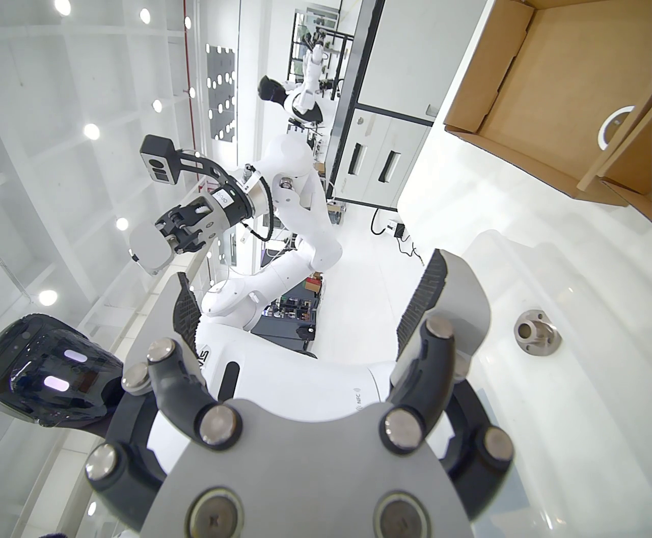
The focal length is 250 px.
The camera sees the spot at (563, 111) at a depth of 0.285 meters.
Along the camera's viewing axis, the spot at (168, 295) is 0.103 meters out.
In this image, the depth of the spot at (549, 352) is roughly 0.265 meters.
